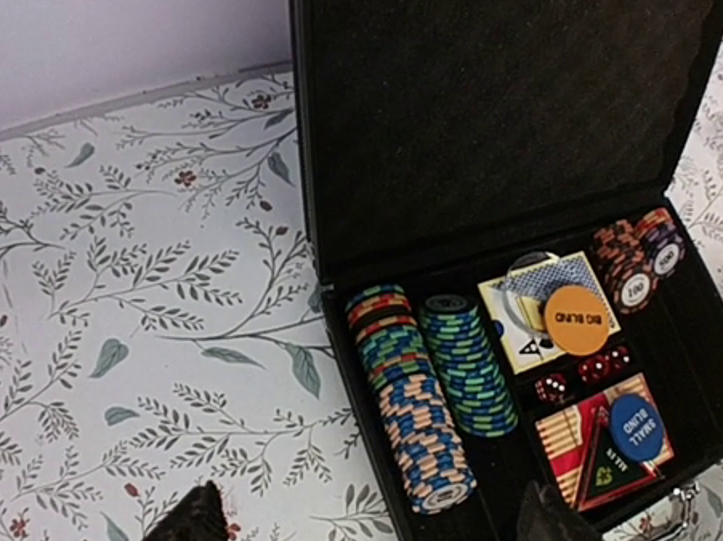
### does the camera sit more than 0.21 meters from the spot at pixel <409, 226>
yes

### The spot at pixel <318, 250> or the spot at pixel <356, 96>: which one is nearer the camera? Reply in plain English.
That would be the spot at pixel <356, 96>.

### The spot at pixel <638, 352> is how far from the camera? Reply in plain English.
About 0.35 meters from the camera.

